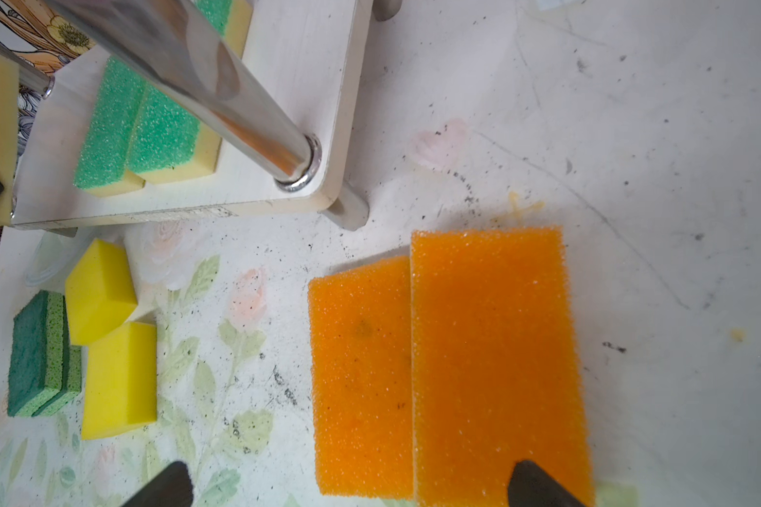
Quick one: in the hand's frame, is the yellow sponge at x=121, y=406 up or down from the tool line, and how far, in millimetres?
118 mm down
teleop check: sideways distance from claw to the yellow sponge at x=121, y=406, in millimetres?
192 mm left
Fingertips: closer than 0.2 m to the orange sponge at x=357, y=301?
yes
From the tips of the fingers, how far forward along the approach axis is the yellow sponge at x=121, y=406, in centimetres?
14.8 cm
